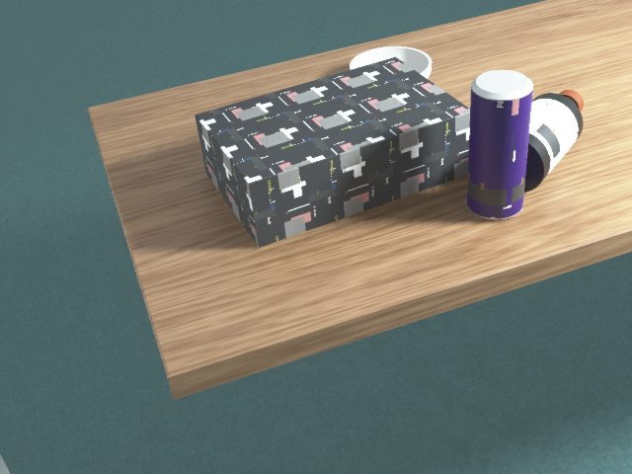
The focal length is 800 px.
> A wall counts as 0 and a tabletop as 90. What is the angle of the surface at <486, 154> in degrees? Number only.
0
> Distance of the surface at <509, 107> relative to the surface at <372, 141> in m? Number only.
0.13
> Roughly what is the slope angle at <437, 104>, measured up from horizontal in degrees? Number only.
0
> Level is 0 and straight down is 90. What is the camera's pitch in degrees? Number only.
37
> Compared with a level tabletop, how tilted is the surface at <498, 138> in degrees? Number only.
90
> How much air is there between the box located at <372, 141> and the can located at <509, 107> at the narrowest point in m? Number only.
0.03
